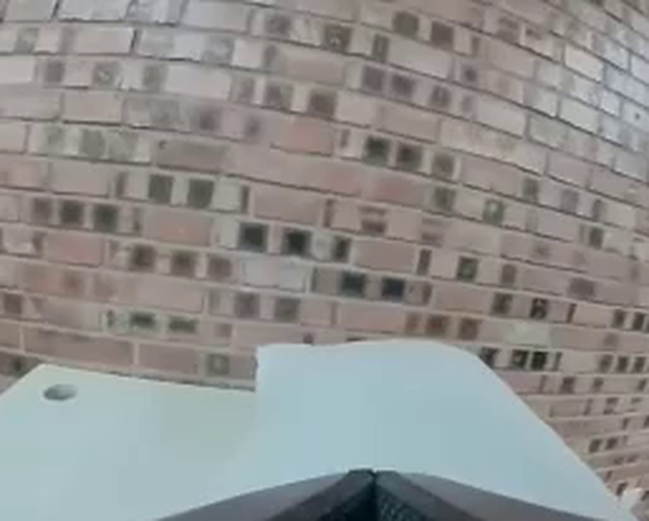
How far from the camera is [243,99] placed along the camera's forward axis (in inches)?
24.41

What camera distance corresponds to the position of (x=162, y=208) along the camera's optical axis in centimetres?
63.1

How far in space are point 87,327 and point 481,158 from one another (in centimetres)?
79.3

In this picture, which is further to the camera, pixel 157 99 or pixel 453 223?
pixel 453 223

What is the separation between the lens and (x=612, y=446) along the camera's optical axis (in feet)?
2.724

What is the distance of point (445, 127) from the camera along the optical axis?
0.659 meters

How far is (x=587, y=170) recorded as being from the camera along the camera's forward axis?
0.699m

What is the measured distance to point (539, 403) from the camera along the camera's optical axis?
0.771 metres

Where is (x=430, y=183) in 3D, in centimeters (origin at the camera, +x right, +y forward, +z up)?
(19.1, 67.1, 14.2)

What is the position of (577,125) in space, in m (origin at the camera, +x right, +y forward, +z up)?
(0.521, 0.683, 0.296)

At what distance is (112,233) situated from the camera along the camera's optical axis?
62.8 centimetres

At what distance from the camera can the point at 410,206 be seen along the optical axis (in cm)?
67.4

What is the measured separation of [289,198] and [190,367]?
1.168 ft

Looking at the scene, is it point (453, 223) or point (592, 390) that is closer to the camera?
point (453, 223)

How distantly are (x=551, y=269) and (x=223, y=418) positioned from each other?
706mm

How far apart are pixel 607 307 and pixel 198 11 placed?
1.046 metres

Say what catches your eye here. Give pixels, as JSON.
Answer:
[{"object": "cushion", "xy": [402, 418]}]
